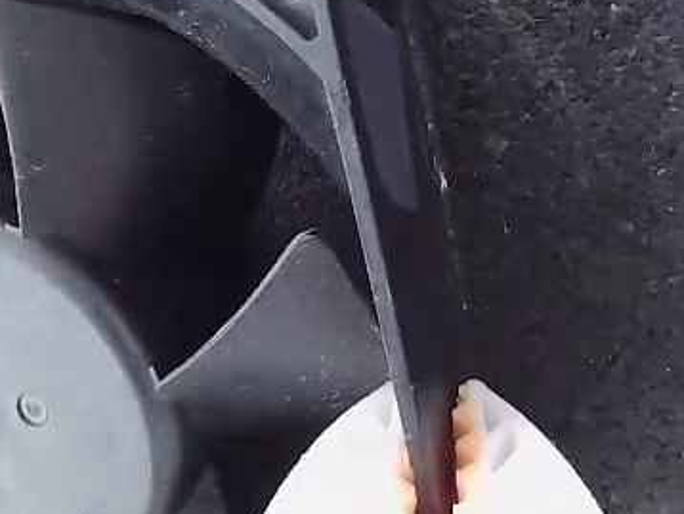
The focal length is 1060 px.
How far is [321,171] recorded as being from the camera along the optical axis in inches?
4.76

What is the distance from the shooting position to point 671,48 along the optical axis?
0.109 metres

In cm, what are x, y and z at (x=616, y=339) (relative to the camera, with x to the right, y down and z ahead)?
(3.2, 1.0, 12.0)

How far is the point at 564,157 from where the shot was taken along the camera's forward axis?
115mm

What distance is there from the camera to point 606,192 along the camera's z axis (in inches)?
4.53

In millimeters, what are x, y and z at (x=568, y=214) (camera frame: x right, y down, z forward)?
(25, -5, 117)

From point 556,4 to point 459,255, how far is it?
0.031 m

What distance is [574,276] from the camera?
0.389 ft

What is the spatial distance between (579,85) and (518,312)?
2.7 cm

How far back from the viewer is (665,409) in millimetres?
121

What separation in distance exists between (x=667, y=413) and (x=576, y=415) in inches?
0.44

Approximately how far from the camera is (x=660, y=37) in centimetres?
10.9

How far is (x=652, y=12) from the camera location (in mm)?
109

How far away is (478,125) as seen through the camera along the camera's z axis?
0.380ft

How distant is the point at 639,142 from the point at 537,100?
0.012 metres

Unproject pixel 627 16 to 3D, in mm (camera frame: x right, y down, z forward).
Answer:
(31, -26, 109)
